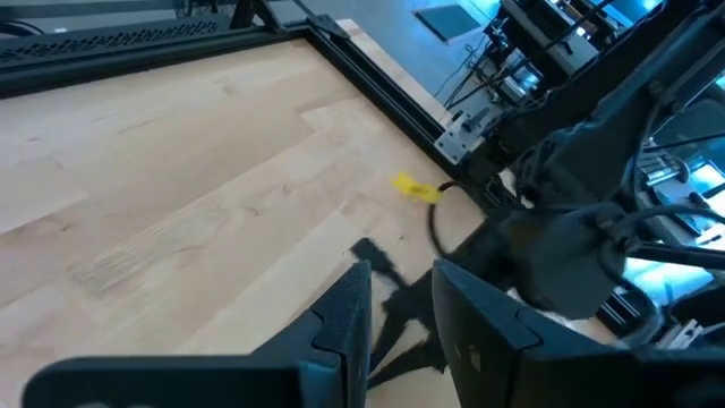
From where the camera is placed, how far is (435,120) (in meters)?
0.664

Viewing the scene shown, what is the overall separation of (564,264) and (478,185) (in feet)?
1.262

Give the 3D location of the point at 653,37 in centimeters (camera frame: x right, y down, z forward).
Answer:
(29.4, -17.4, 37.1)

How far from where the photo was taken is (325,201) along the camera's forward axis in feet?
1.423

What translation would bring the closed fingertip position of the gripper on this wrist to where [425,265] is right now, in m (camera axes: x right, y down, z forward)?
(0.065, 0.053, 0.350)

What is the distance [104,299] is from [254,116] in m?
0.264

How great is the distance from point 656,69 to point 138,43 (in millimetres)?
493

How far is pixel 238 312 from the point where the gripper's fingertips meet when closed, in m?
0.242

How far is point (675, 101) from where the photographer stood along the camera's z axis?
0.932ft

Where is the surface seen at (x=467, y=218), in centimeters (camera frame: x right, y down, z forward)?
(15.7, 1.6, 56.8)

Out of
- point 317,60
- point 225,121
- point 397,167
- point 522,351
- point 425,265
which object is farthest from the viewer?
point 317,60

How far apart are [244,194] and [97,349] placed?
0.182 meters

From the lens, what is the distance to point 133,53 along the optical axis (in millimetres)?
387

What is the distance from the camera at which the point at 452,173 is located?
1.996 ft

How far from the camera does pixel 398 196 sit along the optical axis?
0.509 metres

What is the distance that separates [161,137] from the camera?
365mm

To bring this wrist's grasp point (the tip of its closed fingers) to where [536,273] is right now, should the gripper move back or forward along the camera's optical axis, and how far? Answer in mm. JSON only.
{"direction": "forward", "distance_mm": 119}

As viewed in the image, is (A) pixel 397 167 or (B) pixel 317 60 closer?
(A) pixel 397 167

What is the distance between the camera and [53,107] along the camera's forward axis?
32.6cm

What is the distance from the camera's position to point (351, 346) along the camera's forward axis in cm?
6.4

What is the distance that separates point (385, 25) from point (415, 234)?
305.6cm

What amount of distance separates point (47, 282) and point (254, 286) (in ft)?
0.477

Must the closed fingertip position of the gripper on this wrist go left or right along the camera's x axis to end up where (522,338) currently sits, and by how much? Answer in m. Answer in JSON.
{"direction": "right", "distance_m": 0.016}

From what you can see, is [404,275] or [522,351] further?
[404,275]

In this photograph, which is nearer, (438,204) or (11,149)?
(11,149)

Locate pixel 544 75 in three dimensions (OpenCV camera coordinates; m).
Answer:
(0.494, -0.367, 1.007)

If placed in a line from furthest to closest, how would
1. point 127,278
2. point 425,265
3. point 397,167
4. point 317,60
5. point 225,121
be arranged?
point 317,60
point 397,167
point 425,265
point 225,121
point 127,278
